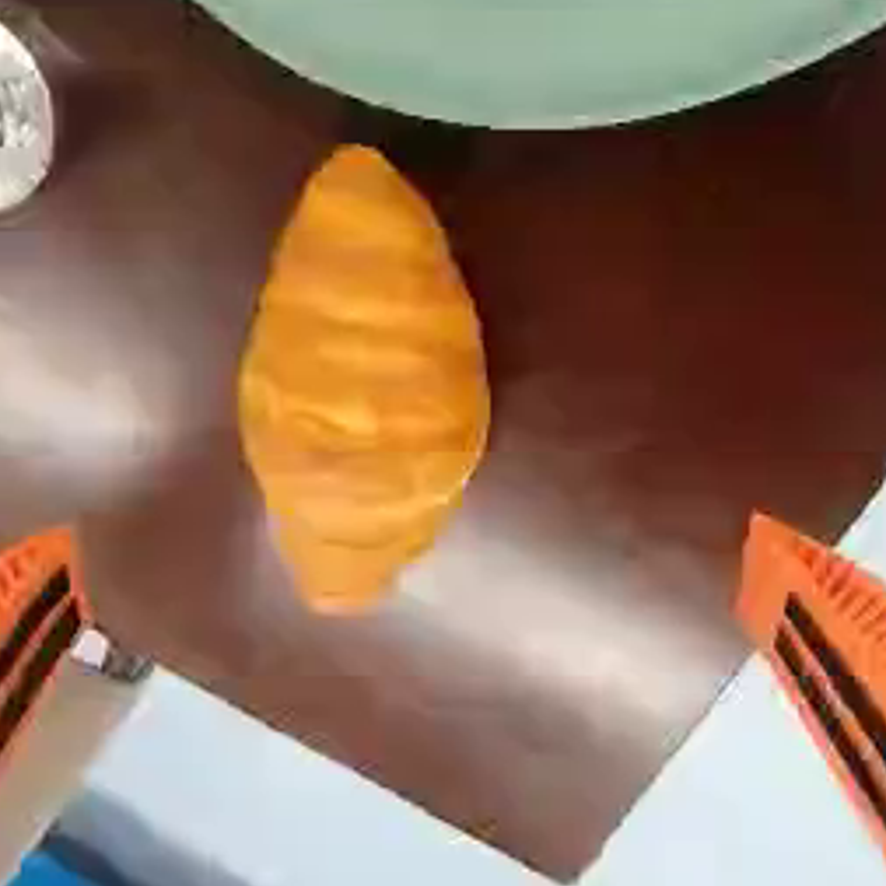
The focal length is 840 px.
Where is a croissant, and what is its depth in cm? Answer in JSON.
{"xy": [365, 365], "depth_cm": 20.6}
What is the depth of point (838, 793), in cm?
113.0
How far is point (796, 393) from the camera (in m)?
0.211
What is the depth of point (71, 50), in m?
0.243
